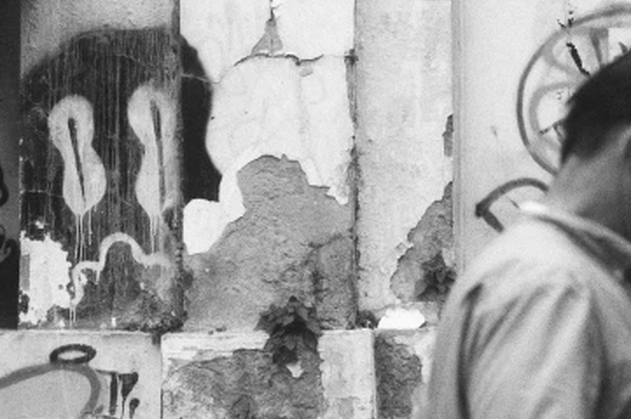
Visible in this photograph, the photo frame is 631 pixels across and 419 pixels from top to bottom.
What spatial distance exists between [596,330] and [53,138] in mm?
4319

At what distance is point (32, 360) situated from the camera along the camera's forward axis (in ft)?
19.4

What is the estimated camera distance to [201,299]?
231 inches

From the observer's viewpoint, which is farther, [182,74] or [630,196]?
[182,74]

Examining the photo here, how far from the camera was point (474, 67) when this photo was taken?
610 centimetres

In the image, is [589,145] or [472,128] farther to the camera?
[472,128]

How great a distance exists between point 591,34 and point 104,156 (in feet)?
6.16

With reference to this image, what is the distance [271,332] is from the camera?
5.78 m

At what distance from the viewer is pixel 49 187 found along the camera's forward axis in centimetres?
604

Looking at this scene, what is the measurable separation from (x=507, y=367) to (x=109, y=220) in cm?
423

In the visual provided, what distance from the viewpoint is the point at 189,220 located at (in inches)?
232

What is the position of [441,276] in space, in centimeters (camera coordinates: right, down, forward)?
(46, 25, 593)

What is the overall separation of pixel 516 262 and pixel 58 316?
4207 millimetres

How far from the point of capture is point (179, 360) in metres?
5.80

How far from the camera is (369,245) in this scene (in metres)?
5.99

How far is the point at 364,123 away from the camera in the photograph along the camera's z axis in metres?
5.98

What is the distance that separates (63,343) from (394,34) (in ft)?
5.37

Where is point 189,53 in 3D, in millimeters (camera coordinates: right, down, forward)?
(-453, -566, 5898)

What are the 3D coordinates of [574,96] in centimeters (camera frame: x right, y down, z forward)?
(35, -15, 217)

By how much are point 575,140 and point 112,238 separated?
13.2 feet
